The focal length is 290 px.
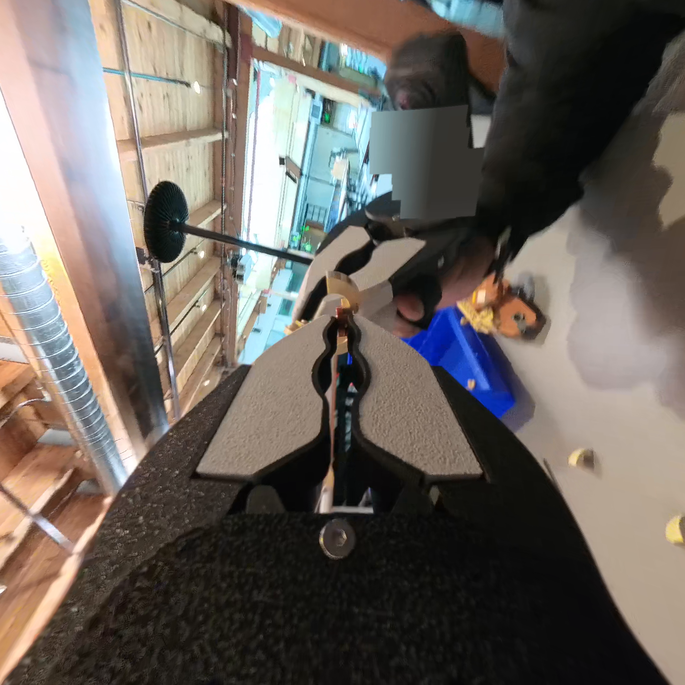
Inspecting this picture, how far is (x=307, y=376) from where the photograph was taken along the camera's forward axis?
8.9 cm

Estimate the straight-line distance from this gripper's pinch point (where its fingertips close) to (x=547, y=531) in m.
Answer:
0.108

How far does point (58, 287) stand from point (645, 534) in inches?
120.13

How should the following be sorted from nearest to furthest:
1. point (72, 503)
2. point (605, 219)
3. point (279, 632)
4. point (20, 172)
point (279, 632) → point (605, 219) → point (20, 172) → point (72, 503)

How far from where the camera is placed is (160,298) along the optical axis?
3.862m

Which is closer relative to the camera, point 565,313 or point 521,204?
point 521,204

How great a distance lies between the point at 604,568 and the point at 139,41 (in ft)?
16.618

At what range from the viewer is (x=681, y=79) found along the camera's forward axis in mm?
265

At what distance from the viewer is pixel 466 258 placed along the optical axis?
22.0cm

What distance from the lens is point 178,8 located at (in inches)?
125.61

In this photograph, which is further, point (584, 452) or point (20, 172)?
point (20, 172)

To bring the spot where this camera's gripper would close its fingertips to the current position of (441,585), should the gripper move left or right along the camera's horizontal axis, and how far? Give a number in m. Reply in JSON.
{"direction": "right", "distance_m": 0.016}

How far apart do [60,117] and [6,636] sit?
4.492 m

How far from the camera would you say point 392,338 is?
10.9 cm

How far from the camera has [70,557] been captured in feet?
10.718

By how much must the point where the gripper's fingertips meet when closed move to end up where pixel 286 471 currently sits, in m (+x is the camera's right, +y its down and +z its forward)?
(-0.012, 0.041, -0.077)

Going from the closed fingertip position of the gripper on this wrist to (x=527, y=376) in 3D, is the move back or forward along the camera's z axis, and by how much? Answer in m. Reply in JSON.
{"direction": "forward", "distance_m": 0.212}

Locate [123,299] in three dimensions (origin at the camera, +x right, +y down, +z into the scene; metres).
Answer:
(-1.745, -0.339, 2.288)

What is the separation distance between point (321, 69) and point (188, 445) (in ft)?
21.079

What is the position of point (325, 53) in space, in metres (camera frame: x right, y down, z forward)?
(-0.281, -4.699, 4.670)

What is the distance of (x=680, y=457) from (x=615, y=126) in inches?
12.10

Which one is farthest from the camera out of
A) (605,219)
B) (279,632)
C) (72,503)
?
(72,503)

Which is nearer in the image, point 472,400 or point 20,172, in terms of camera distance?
point 472,400

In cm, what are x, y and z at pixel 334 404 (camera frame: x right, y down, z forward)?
(-4.7, 34.5, 160.0)

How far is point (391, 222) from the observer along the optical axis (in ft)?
0.657

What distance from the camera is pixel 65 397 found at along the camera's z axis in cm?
216.5
